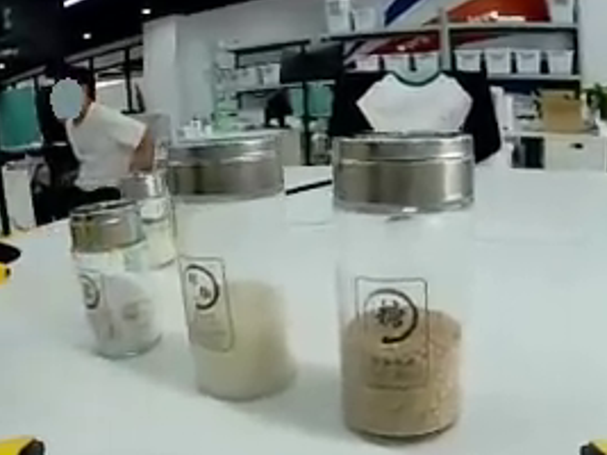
> I need the length of the ribbed steel cap at x=419, y=171. Measure in centimeters.
5
> In this image, is the ribbed steel cap at x=419, y=171 narrower than 1 cm? Return a boolean.
false
> Find the distance between the ribbed steel cap at x=419, y=171 and the camera. Measure in centimeters.
16
